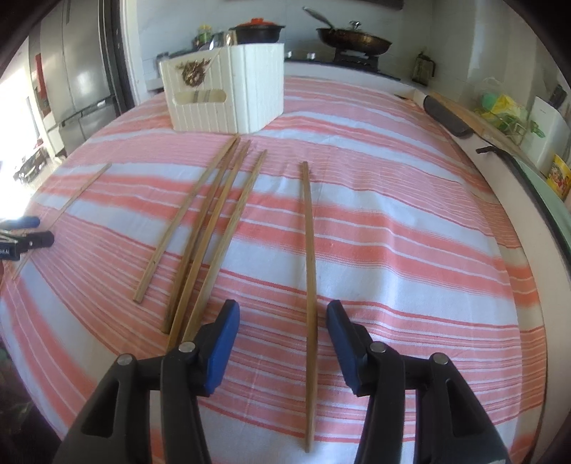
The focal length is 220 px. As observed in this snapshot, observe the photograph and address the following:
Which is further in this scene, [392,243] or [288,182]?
[288,182]

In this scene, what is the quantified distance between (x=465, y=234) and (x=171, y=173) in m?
0.317

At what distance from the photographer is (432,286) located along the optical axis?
131 millimetres

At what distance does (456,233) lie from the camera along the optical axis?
16.2 centimetres

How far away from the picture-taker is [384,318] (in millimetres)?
119

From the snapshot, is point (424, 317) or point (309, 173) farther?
point (309, 173)

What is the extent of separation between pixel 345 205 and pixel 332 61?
0.797 metres

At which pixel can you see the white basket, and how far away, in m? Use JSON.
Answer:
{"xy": [250, 92], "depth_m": 0.215}

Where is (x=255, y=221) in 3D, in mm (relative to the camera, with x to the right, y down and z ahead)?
(-20, -20, 167)

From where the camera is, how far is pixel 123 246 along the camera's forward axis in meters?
0.150

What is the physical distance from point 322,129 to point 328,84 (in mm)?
408

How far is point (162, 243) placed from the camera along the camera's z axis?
0.150 meters

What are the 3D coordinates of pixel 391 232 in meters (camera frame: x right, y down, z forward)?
(0.088, -0.012, 0.160)

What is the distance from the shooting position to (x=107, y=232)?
15.9cm

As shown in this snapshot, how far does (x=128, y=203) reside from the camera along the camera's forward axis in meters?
0.182

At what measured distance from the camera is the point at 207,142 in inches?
9.81

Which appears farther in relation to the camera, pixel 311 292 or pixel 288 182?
pixel 288 182

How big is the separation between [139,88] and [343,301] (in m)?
1.036
